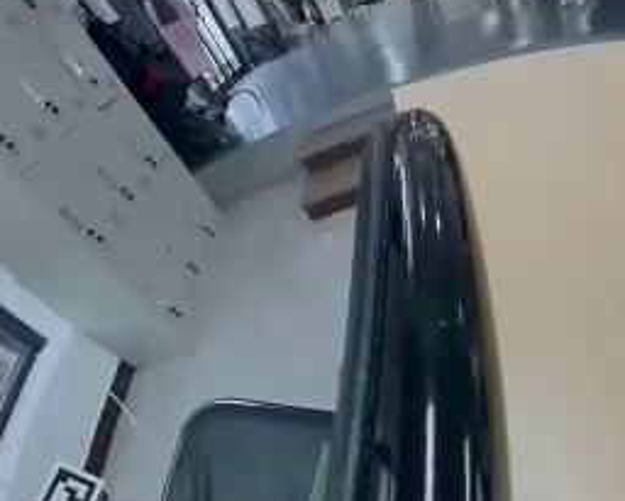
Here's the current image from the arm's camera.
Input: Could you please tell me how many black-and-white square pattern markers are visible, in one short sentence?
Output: There is one black-and-white square pattern marker.
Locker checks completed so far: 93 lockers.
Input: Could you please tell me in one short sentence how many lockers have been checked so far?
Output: So far, 93 lockers have been checked.
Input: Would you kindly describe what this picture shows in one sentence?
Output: The picture shows a tilted indoor view with pale lockers on the left, a glossy black curved object in the middle, a beige surface on the right and a brown box on the floor.
Input: what depth is the spot located at column 238, row 485 at
Report lengths in metres.
Output: 0.38 m
Input: How much further from the camera does the surface at column 159, row 206 appear to be than the surface at column 528, row 255 (metres)?
Output: 1.57 m
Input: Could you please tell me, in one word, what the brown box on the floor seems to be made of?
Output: Cardboard
Input: Determine the distance from the surface at column 220, row 150 to the spot located at column 238, row 485. Report lengths in metres.
Output: 2.54 m
